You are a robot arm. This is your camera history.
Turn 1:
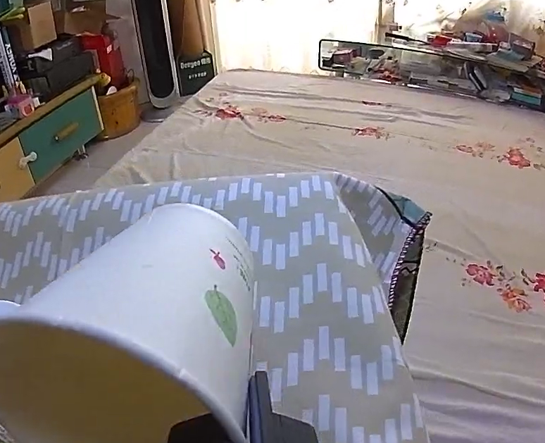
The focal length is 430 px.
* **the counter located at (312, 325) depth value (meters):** 0.2
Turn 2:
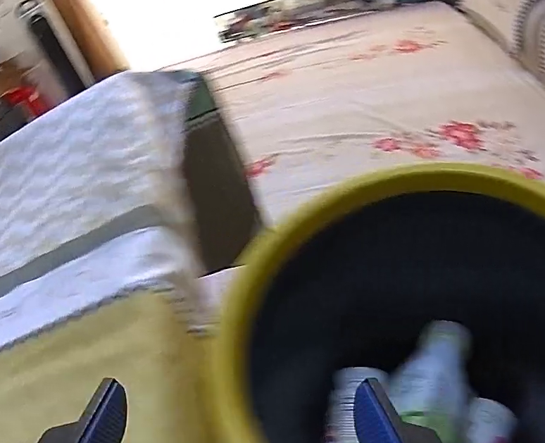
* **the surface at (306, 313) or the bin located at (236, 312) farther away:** surface at (306, 313)
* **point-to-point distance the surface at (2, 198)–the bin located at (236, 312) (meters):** 0.3
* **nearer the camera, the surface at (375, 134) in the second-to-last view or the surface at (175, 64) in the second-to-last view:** surface at (375, 134) in the second-to-last view
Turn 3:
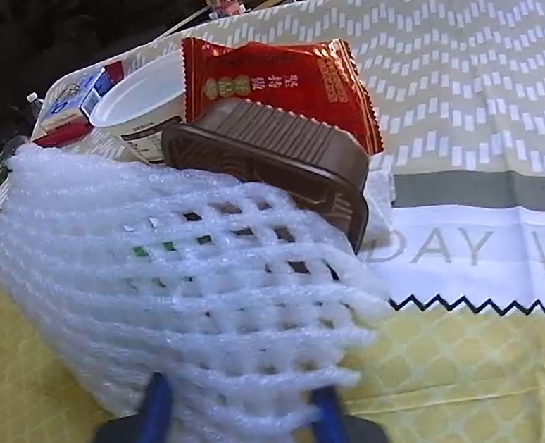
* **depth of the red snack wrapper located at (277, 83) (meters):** 0.2
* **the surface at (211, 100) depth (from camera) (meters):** 0.2
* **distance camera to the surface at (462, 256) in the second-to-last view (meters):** 0.3
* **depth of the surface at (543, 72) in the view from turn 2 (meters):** 1.1
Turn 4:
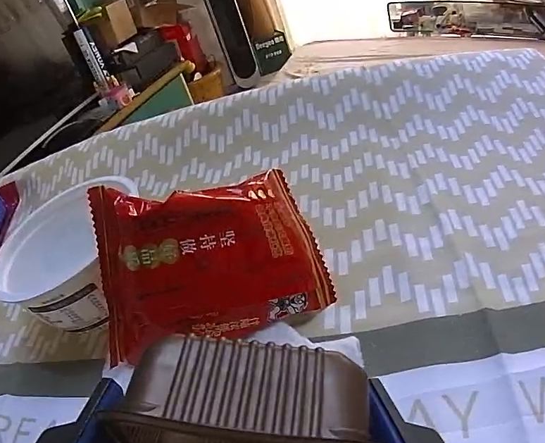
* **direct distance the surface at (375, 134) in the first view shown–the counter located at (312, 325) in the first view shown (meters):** 1.5
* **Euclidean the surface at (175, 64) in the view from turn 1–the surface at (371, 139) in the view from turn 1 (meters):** 1.3
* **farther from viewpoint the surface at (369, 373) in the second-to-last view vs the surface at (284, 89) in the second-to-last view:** surface at (284, 89) in the second-to-last view
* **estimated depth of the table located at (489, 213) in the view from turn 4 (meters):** 0.2
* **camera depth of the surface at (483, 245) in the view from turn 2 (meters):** 0.3
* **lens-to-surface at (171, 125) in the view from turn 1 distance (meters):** 1.7
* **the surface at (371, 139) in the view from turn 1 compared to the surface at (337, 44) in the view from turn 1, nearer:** surface at (371, 139) in the view from turn 1
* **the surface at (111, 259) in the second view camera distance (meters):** 0.2
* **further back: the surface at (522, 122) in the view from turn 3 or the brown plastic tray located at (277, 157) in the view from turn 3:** surface at (522, 122) in the view from turn 3
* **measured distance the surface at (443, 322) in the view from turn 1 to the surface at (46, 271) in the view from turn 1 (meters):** 0.8
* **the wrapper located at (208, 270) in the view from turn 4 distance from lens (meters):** 0.2
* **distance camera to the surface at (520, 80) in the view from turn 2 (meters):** 1.2
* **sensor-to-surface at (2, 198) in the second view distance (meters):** 0.4
